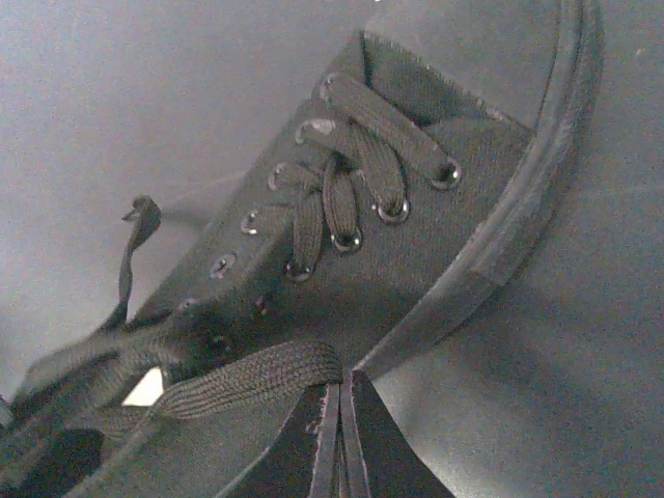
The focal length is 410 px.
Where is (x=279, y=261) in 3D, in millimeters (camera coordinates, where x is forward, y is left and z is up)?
(112, 13, -3)

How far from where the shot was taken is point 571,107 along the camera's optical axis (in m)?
0.105

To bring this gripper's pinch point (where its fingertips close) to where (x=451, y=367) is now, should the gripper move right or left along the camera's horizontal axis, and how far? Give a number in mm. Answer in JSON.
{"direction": "right", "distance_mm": 39}

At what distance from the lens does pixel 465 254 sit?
112 mm

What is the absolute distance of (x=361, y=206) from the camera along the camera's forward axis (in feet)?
0.379

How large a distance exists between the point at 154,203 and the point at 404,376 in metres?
0.150

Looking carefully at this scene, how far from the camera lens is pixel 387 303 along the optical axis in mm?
117

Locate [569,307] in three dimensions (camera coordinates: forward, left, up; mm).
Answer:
(126, -76, -18)

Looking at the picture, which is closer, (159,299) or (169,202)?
(159,299)

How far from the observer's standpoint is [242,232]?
0.407 ft

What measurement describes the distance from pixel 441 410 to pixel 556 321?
0.154 ft

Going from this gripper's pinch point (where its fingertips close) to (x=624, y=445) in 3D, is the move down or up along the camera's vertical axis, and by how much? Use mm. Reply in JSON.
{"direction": "down", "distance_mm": 22}

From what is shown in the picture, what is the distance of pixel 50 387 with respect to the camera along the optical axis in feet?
0.348

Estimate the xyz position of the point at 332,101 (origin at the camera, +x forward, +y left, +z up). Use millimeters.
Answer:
(121, -1, 44)

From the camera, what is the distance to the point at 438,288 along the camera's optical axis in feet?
0.376

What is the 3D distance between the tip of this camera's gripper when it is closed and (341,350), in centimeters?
2.4

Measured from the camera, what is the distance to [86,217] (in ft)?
0.764

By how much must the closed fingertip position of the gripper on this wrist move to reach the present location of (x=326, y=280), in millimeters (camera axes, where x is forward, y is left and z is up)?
(25, 3, 24)

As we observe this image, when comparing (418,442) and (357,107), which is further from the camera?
(418,442)

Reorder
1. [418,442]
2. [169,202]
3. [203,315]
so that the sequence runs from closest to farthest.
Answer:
1. [203,315]
2. [418,442]
3. [169,202]

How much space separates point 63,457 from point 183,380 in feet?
0.221

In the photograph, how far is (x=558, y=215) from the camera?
0.132 metres

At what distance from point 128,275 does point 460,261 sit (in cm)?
16.2

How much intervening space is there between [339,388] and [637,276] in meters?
0.101

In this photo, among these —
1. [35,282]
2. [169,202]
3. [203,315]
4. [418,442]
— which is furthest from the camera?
[35,282]

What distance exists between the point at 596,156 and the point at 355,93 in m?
0.082

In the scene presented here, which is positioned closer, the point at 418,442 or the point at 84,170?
the point at 418,442
